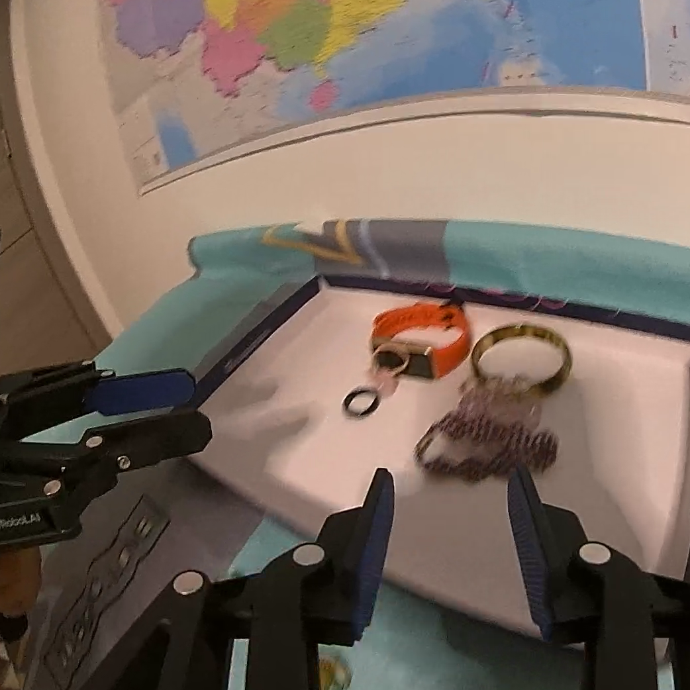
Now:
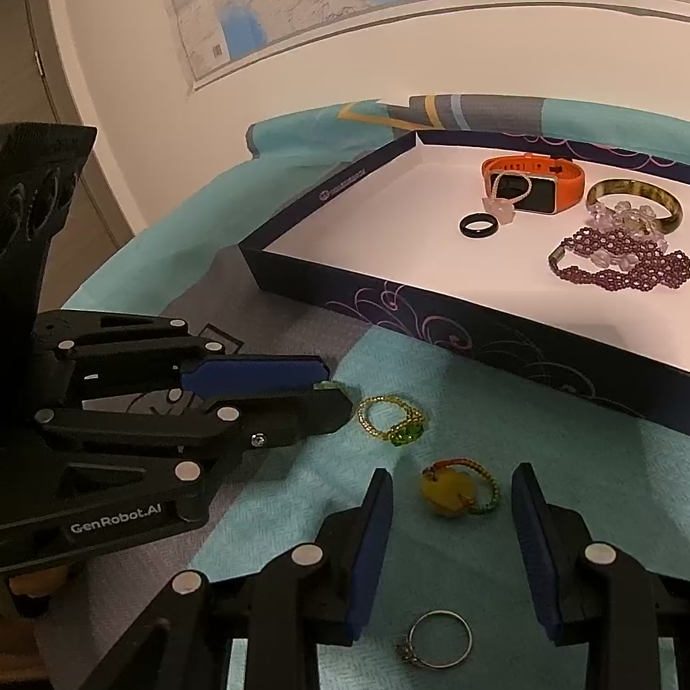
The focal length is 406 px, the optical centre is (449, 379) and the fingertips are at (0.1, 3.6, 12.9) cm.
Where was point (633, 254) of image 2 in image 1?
[497, 440]
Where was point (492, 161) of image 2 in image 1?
[383, 316]
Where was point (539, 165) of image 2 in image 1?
[429, 317]
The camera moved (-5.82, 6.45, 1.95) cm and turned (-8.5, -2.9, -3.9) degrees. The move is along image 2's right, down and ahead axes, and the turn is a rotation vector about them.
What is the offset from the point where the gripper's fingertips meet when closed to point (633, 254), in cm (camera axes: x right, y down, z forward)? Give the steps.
Match in image 1: (497, 440)
Lens distortion: too large to triangulate
Depth by eye ≈ 17.9 cm
Right of the camera ≈ 9.1 cm
Down from the camera ≈ -6.2 cm
Offset = (right, down, depth) − fingertips = (9.1, -6.2, 17.9) − (0.1, 3.6, 12.9) = (9.0, -9.8, 5.0) cm
Would closing now pinch that exact spot? no
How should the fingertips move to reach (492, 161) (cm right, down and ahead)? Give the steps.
Match in image 1: (383, 316)
Lens distortion: too large to triangulate
Depth by eye ≈ 25.4 cm
Right of the camera ≈ 3.0 cm
Down from the camera ≈ -15.3 cm
Offset = (right, down, depth) − fingertips = (3.0, -15.3, 25.4) − (0.1, 3.6, 12.9) = (2.9, -18.9, 12.5) cm
Would closing now pinch that exact spot? no
